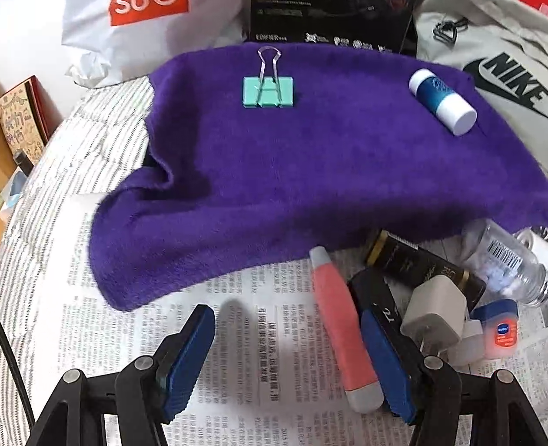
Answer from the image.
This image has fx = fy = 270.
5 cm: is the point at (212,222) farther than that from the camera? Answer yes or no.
yes
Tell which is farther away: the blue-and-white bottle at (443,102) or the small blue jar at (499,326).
the blue-and-white bottle
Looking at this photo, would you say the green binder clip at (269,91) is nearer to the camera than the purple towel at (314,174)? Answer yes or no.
no
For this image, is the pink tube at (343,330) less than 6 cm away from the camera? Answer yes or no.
no
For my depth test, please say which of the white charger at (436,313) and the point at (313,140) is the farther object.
the point at (313,140)
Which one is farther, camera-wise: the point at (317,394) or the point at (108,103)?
the point at (108,103)
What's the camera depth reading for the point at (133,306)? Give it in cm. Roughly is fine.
approximately 12 cm
